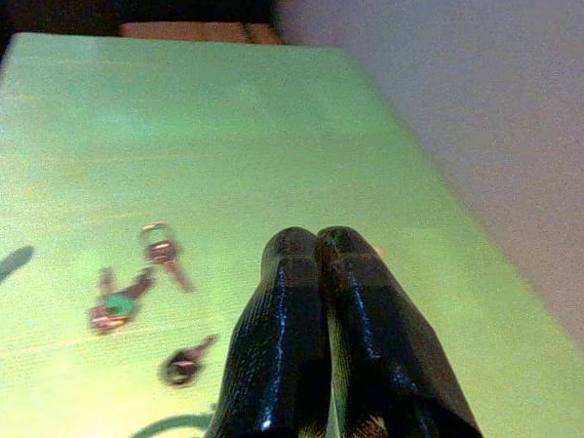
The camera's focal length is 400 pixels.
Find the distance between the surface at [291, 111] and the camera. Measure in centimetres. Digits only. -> 48.1
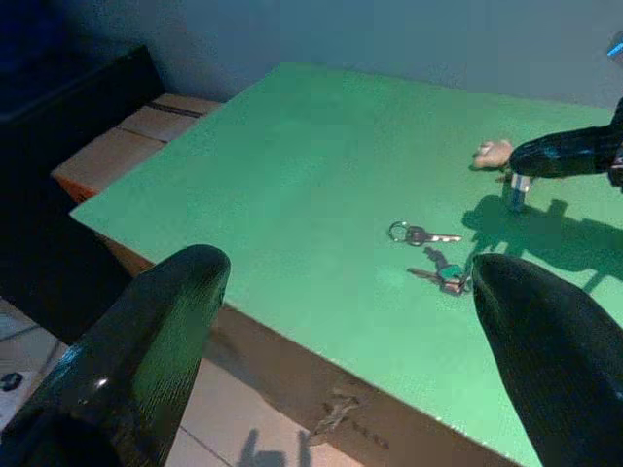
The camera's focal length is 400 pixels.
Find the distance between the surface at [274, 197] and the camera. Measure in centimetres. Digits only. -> 44.3
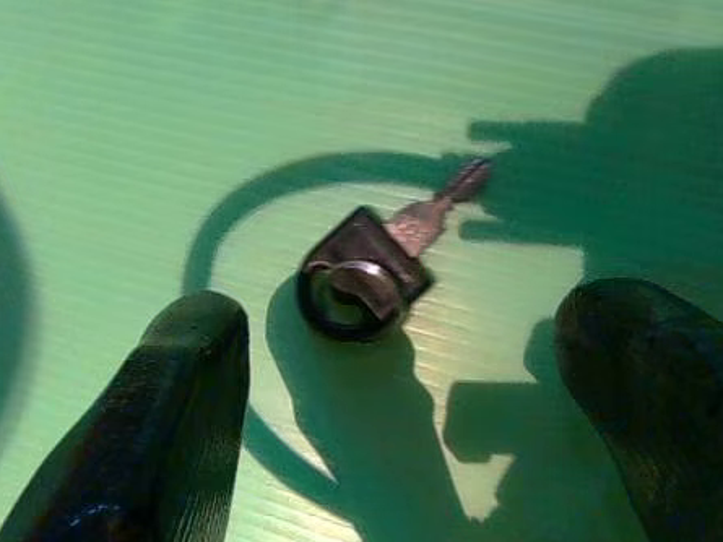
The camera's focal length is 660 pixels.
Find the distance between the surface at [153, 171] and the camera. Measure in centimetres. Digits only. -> 13.1
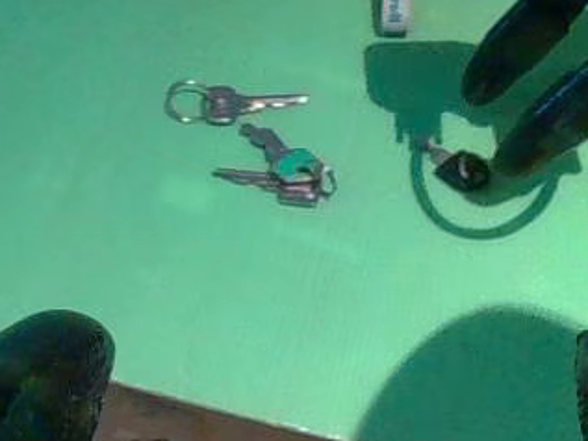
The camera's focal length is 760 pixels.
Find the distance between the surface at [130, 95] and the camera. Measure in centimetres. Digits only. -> 37.4
